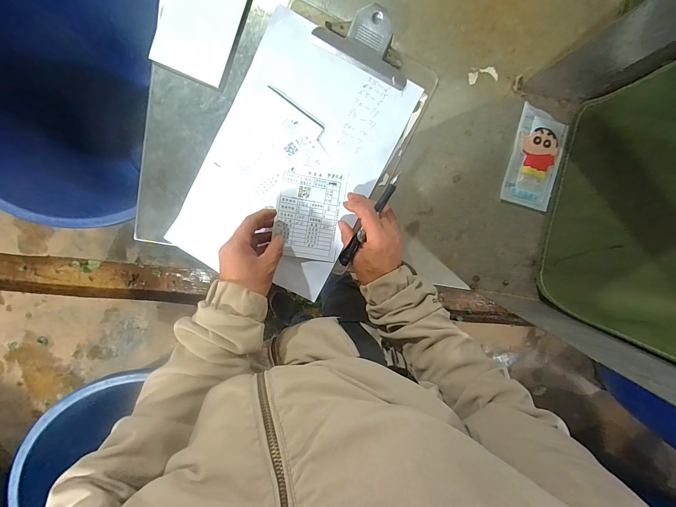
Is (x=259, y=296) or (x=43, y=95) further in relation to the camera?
(x=43, y=95)

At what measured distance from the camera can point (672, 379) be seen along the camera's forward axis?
0.815 ft

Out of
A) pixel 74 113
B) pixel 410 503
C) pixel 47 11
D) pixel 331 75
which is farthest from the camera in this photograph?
pixel 74 113

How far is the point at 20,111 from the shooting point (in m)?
0.788

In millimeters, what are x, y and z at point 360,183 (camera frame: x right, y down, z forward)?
(32, -100, 441)

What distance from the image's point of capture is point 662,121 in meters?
0.436

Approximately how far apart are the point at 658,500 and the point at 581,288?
1.362m

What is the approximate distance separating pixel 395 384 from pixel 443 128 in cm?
35.1

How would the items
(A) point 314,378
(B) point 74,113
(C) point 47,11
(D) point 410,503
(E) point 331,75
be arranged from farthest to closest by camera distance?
(B) point 74,113
(C) point 47,11
(E) point 331,75
(A) point 314,378
(D) point 410,503

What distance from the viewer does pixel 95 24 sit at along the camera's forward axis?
782 mm

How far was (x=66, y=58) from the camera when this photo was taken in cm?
79.6

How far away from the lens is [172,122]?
419mm

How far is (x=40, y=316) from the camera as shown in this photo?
116.4 cm

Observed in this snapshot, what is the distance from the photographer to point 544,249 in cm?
47.2

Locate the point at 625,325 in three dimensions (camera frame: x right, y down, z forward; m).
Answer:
(0.372, 0.093, 0.401)

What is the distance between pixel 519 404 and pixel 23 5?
4.007ft

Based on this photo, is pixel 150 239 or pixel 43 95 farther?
pixel 43 95

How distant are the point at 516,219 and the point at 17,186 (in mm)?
1170

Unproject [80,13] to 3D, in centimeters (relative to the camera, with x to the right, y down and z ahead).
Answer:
(-63.4, -59.0, 76.3)

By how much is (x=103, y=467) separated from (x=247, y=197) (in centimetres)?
31.5

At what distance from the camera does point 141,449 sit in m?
0.278

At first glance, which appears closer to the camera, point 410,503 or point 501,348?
point 410,503

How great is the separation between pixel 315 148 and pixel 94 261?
1.244 m
